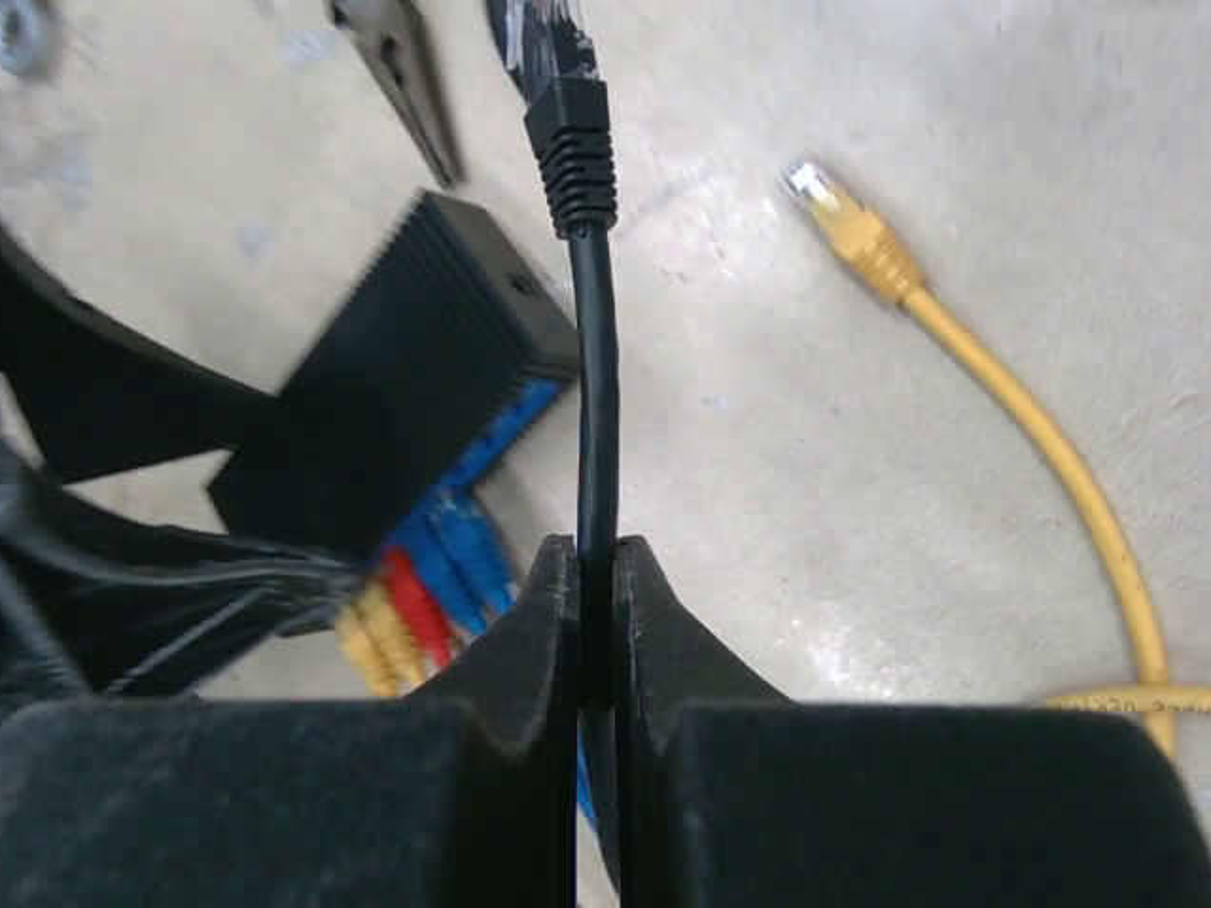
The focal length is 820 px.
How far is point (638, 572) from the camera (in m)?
0.120
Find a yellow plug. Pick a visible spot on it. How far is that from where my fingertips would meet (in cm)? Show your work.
Where the fingertips would meet: at (596, 611), depth ≈ 14.8 cm
Yellow plug: at (861, 237), depth ≈ 20.5 cm
Forward = object depth - fingertip depth = 20.5 - 14.8 = 5.7 cm
Right of the fingertips ≈ 6.6 cm
Down from the fingertips ≈ -8.3 cm
Distance = √(forward² + right² + down²) = √(5.7² + 6.6² + (-8.3)²) = 12.0 cm
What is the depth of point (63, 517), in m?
0.165
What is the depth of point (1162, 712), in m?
0.191
